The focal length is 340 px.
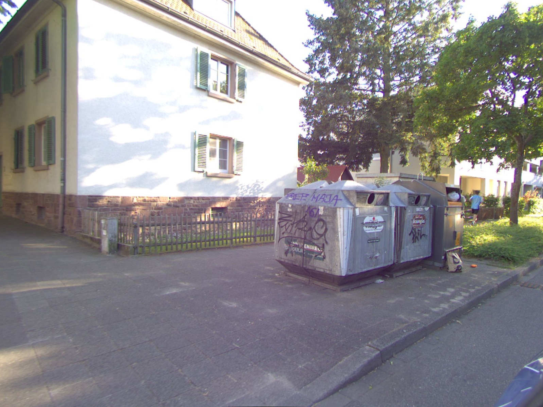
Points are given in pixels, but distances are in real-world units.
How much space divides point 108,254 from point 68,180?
3536 millimetres

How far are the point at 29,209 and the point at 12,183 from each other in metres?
2.46

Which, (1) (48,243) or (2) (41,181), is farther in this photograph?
(2) (41,181)

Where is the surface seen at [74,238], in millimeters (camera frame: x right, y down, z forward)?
(-5028, 864, 8499)

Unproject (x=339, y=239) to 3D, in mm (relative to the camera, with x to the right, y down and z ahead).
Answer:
(987, 499, 4890)

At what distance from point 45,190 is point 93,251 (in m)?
4.76

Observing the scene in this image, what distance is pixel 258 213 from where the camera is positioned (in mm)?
9203

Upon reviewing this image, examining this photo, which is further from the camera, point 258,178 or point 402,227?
point 258,178

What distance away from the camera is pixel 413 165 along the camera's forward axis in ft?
110

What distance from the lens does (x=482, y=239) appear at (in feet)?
28.6

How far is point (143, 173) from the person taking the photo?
402 inches

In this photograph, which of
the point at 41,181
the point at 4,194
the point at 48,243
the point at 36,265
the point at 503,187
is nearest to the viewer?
the point at 36,265

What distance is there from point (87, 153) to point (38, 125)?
3.61 metres

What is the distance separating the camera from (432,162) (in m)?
27.0

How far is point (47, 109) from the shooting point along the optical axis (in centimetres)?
1023

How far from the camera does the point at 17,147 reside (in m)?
12.5

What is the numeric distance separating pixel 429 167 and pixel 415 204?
23.7 metres

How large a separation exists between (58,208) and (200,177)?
4.39m

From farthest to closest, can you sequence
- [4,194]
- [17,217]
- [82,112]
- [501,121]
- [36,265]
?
1. [4,194]
2. [17,217]
3. [501,121]
4. [82,112]
5. [36,265]

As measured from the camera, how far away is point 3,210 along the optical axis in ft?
44.2

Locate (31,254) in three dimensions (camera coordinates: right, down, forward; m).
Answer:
(-4.69, 0.96, 6.51)

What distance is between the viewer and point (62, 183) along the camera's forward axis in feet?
30.2

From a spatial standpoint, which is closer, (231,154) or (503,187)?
(231,154)
